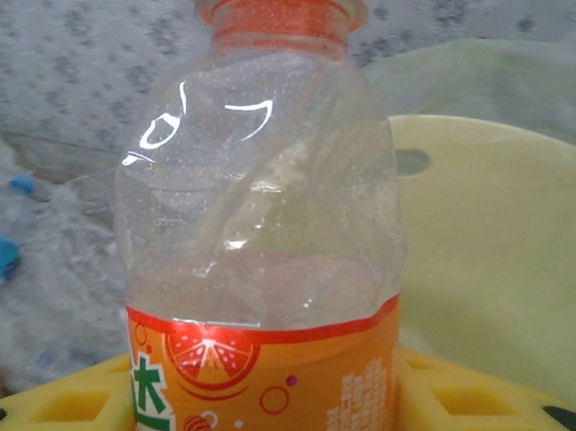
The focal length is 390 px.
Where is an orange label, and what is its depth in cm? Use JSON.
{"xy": [222, 392], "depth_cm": 5.5}
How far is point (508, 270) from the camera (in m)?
0.29
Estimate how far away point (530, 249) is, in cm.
26.5
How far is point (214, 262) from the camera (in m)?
0.06
